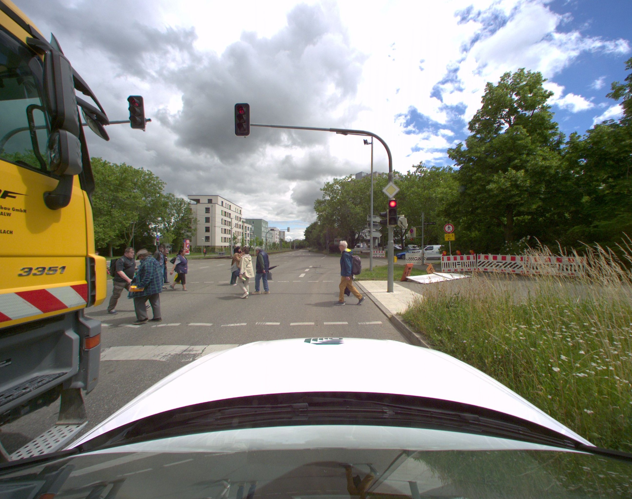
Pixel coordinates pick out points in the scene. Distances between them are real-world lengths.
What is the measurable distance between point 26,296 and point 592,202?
18.4 meters

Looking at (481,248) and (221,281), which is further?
(481,248)

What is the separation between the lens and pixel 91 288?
5.74ft

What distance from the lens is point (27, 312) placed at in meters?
1.31

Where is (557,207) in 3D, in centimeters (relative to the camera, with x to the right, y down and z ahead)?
(1237, -207, 1236)

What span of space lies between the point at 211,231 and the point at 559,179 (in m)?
74.5

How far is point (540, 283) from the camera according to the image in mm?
3904

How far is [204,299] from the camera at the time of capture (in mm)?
7434

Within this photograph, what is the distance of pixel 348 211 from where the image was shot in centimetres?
4630

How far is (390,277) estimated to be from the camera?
36.9 ft

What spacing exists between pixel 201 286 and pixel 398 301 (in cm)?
770

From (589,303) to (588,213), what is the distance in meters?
15.9

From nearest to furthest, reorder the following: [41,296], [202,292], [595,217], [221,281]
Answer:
1. [41,296]
2. [202,292]
3. [221,281]
4. [595,217]

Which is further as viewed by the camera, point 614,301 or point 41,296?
point 614,301

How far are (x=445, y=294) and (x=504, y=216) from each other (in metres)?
18.1

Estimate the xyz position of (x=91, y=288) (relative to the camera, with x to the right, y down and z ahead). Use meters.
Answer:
(-1.73, 0.30, 1.78)

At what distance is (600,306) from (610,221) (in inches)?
422

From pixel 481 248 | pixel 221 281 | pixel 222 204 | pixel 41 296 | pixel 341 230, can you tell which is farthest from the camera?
pixel 222 204

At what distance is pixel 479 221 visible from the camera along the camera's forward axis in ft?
61.4

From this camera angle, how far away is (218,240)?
73651 millimetres

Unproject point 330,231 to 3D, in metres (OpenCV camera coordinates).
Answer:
(2.44, -4.09, 59.02)

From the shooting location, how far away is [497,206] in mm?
13665

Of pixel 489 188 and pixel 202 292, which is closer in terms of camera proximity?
pixel 202 292
